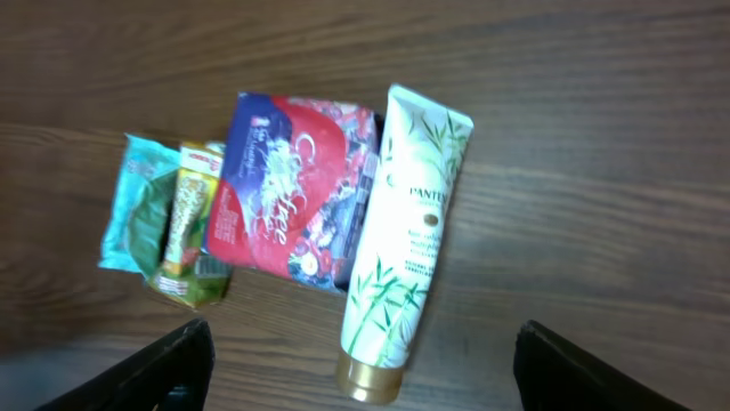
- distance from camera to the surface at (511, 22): 28.1 cm
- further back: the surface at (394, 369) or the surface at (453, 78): The surface at (453, 78)
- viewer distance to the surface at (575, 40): 26.6 cm
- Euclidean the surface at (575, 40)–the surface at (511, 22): 4.8 cm
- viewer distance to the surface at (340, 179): 25.0 cm
